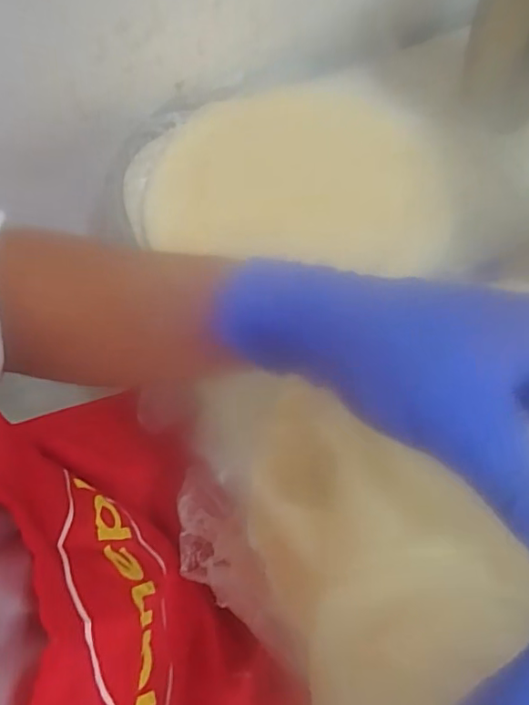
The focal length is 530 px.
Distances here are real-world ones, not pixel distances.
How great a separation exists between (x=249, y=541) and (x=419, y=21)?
505 millimetres

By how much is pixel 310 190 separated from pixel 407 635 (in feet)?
1.239

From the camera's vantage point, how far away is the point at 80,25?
1.379 feet

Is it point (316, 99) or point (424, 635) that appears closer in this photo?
point (424, 635)

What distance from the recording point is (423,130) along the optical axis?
48.3 centimetres

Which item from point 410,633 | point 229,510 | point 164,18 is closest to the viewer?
point 410,633

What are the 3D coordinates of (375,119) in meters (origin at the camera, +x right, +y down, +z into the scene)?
(0.097, -0.200, 0.482)

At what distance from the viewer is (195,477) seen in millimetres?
369

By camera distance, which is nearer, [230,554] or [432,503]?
[432,503]

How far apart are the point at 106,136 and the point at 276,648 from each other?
0.452m

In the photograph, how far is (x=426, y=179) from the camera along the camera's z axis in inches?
18.87

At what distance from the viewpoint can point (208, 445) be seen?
0.358 metres

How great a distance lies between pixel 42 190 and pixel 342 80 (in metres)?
0.291

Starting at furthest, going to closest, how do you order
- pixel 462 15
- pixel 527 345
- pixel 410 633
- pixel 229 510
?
pixel 462 15 → pixel 229 510 → pixel 410 633 → pixel 527 345

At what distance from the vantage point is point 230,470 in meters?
0.346

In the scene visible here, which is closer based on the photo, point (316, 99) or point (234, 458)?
point (234, 458)

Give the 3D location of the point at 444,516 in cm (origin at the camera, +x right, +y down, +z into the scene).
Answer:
(7.5, 6.9, 21.9)

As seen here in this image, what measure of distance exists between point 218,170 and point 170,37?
0.108m

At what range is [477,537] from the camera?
20.9cm

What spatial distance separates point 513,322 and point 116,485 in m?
0.389

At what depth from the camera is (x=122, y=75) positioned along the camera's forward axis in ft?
1.517

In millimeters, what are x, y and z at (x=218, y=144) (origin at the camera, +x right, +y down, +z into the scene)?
(-40, -180, 481)

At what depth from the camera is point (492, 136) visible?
47.8 cm
